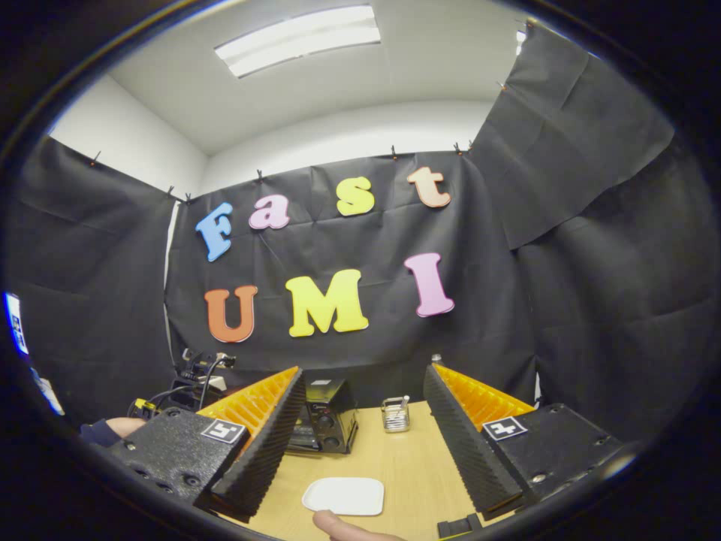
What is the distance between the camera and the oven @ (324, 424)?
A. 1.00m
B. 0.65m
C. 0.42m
C. 0.42m
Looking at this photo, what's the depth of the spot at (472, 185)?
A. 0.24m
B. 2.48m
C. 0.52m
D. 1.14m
D. 1.14m
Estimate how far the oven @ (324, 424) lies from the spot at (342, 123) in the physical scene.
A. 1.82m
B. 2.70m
B. 2.70m
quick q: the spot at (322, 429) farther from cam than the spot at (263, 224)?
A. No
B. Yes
A. No
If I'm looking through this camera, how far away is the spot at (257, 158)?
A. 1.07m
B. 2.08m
B. 2.08m
